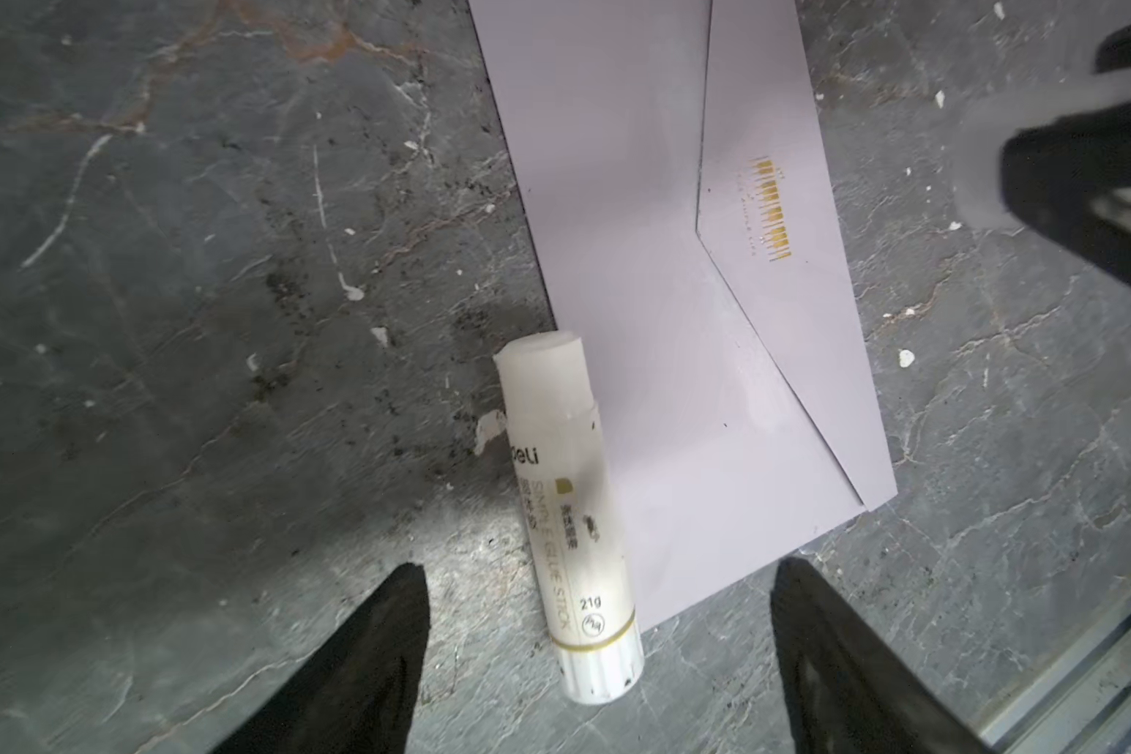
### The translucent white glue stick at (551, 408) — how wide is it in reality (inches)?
Approx. 0.9 in

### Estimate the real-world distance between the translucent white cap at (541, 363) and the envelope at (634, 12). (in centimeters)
Approx. 10.5 cm

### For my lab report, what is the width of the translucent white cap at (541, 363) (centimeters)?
Approx. 2.2 cm

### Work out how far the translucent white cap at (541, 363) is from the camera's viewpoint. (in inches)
Approx. 4.8 in

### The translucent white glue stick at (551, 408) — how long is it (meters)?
Approx. 0.094 m

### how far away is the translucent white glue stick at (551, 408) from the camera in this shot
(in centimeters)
Approx. 12.4 cm

